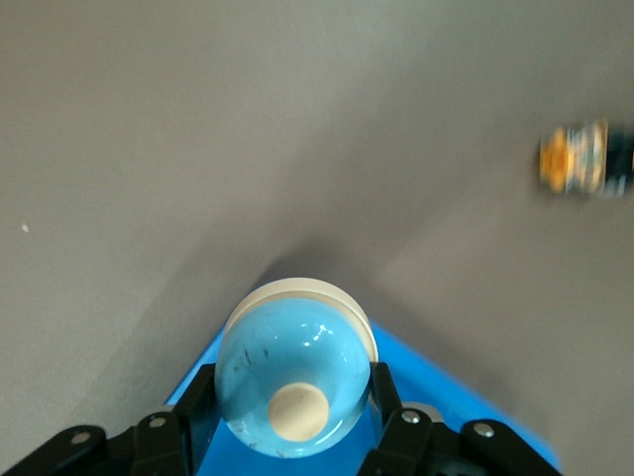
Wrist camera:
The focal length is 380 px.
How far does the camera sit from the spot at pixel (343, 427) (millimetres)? 129 mm
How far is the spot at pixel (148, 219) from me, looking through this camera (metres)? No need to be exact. 0.24 m
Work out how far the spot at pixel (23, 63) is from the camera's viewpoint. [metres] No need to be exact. 0.21 m
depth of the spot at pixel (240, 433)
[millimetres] 127 mm
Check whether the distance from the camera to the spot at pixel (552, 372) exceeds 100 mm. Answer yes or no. yes
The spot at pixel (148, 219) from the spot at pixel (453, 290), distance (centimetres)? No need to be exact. 21 cm
